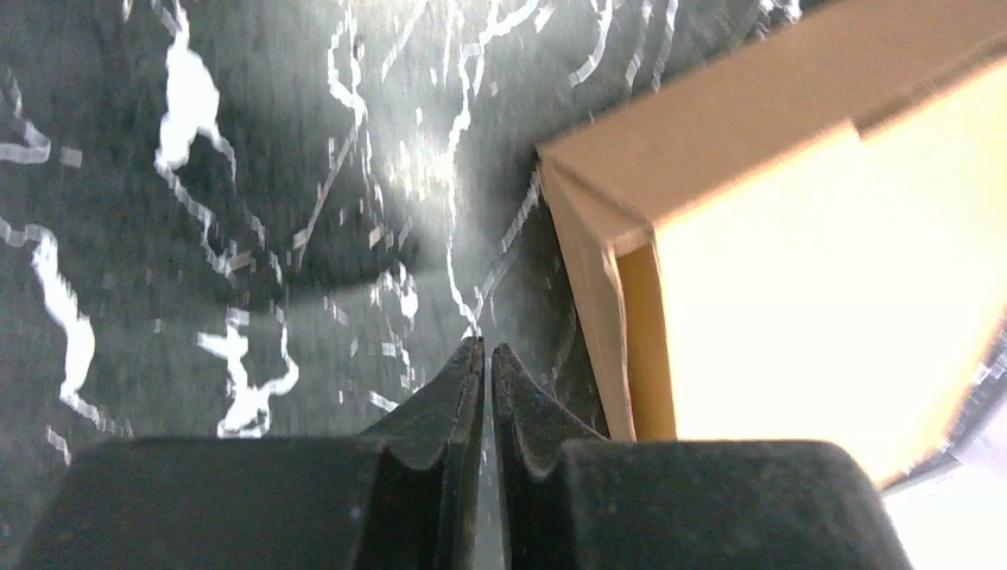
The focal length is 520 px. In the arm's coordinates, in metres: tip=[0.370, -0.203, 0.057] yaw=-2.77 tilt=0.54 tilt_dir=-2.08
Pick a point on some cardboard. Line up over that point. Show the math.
Cardboard: pixel (778, 202)
Going straight down, the gripper lands at: (443, 291)
Offset right in the image ≈ 0.070 m
Offset up in the image ≈ 0.045 m
Image right, in the arm's axes = (cos(yaw), sin(yaw)) = (cos(-2.77), sin(-2.77)) = (-0.932, -0.363)
Image up, in the arm's axes = (-sin(yaw), cos(yaw)) = (0.363, -0.932)
Move = offset right × image right + offset up × image up = 0.070 × (-0.932, -0.363) + 0.045 × (0.363, -0.932) = (-0.049, -0.067) m
New position = tip + move = (0.370, -0.203) + (-0.049, -0.067) = (0.321, -0.270) m
Length of the move = √((-0.049)² + (-0.067)²) = 0.083 m
Lined up already (within 0.02 m)? 0.083 ≥ 0.02, so no
